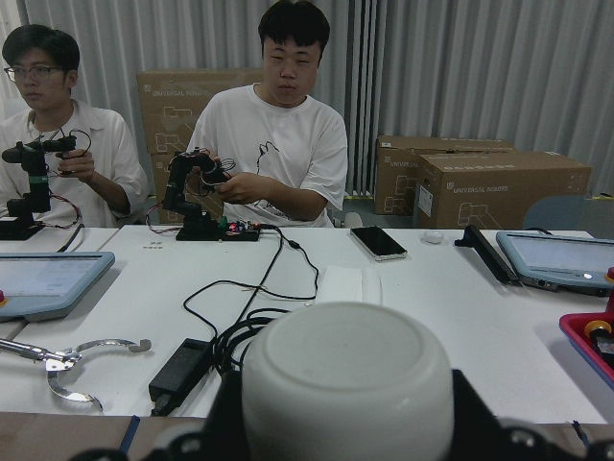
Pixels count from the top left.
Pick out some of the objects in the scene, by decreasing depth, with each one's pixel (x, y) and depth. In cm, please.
- cardboard box: [398, 157]; 292.0 cm
- cardboard box: [172, 101]; 267.5 cm
- cardboard box: [493, 189]; 252.9 cm
- black smartphone: [373, 239]; 105.5 cm
- black plastic bar: [473, 237]; 101.7 cm
- blue-gray tablet device: [545, 261]; 91.4 cm
- white tissue: [338, 282]; 89.2 cm
- blue-gray tablet device: [35, 286]; 81.7 cm
- red plastic tray: [573, 326]; 72.1 cm
- metal claw tool: [57, 363]; 65.1 cm
- black power adapter: [192, 360]; 64.5 cm

